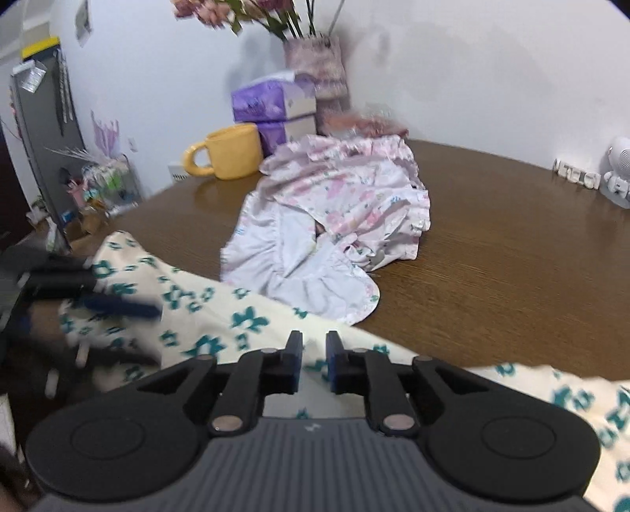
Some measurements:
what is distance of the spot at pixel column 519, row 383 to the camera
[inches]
Relative to the camera, the spot at pixel column 519, row 383 sits at a depth of 4.9 inches.
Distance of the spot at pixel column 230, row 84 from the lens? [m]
The range from the camera to the spot at pixel column 230, row 84 is 0.761 meters.
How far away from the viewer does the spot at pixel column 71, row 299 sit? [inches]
Along the camera's viewing axis, the spot at pixel column 71, row 299 is 6.1 inches out.
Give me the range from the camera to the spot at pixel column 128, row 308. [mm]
The depth of the spot at pixel column 128, row 308 is 173 millimeters.
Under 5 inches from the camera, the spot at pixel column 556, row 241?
no
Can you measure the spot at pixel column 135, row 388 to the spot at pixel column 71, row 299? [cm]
The estimated distance from the spot at pixel column 71, row 299 to the spot at pixel column 135, row 388 is 16.0 centimeters.
